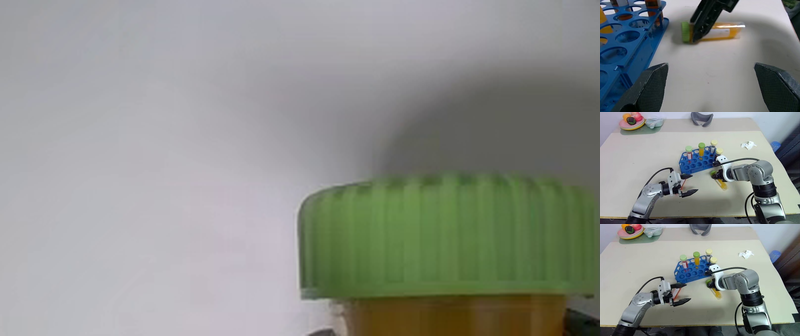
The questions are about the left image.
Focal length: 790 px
What is the longest measurement of the green cap near (x=450, y=239)? Reply in plain English.
Answer:
close to 33 mm
Determine the physical width of the green cap near (x=450, y=239). Reply in plain English.
Answer:
I'd put it at 12 mm.
